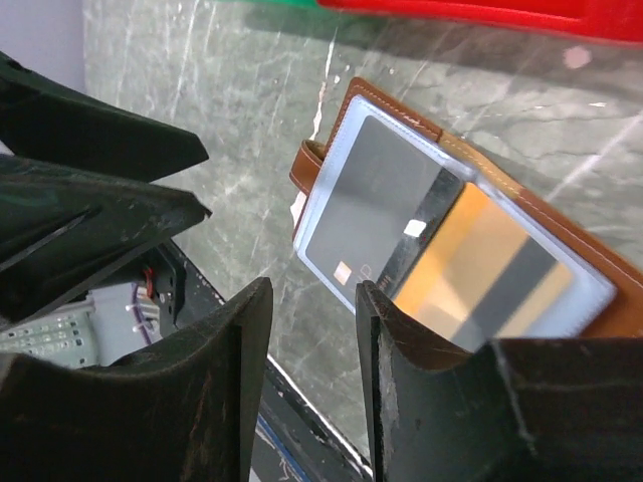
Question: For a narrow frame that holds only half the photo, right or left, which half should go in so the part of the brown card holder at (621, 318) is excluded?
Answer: Left.

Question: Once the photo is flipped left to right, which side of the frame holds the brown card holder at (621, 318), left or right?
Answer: Left.

